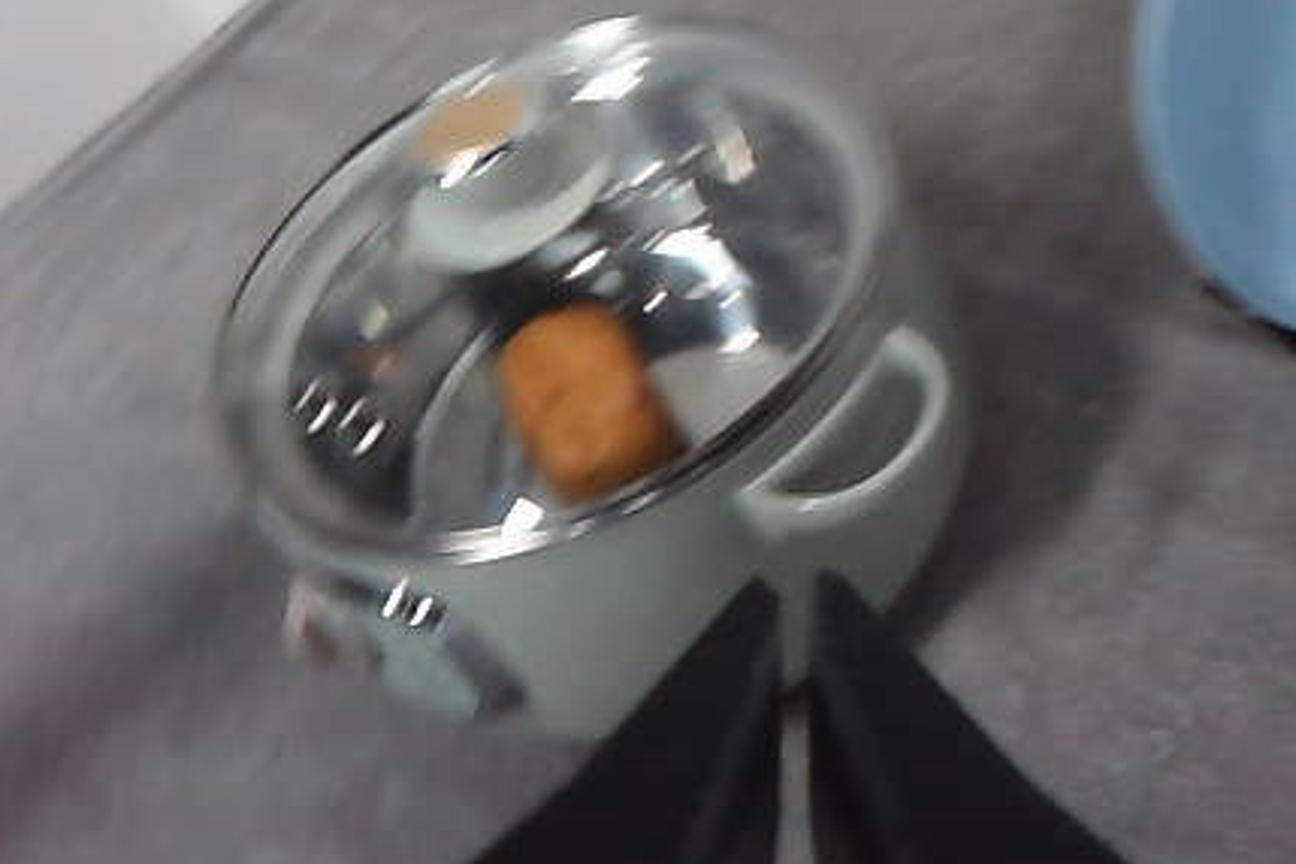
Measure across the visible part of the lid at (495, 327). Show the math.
True span ~ 23.1 cm
Opposite edges: (258, 486), (843, 96)
Span in the image = sqrt((843 - 258)**2 + (486 - 96)**2) = 703 px
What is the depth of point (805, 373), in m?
0.392
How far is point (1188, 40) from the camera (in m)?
0.436
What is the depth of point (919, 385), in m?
0.409
